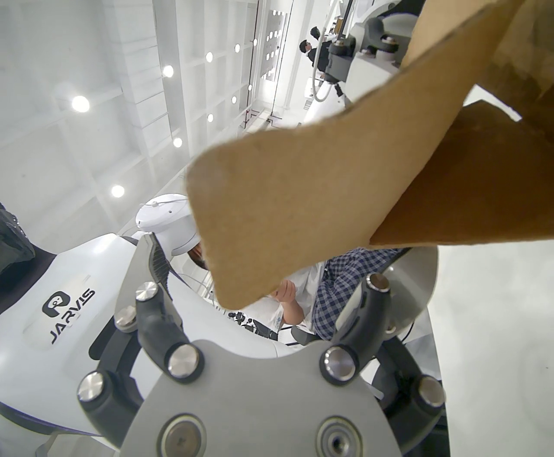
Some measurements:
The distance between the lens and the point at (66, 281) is 0.274 m.
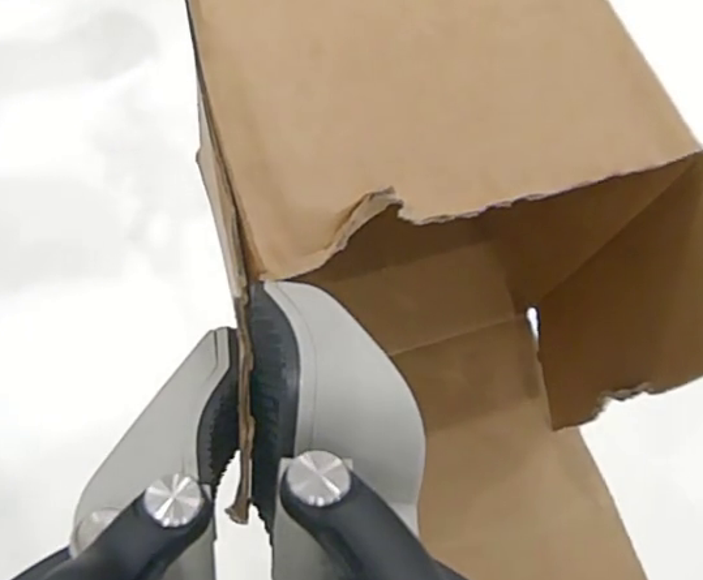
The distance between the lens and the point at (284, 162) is 0.110 m.
